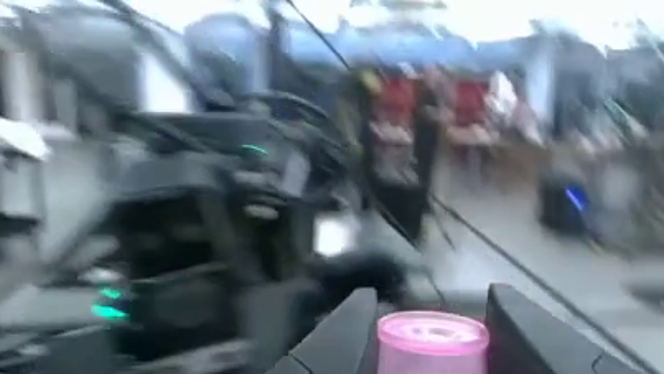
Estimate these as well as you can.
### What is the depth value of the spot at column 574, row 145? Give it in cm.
Its depth is about 436.9 centimetres.

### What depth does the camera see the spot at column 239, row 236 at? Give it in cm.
The depth is 23.8 centimetres.

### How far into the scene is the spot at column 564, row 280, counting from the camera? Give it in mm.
Estimated at 3464 millimetres.

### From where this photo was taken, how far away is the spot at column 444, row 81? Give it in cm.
432.4 centimetres, roughly.

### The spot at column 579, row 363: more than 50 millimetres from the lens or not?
Yes.

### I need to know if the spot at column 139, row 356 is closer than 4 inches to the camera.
No.

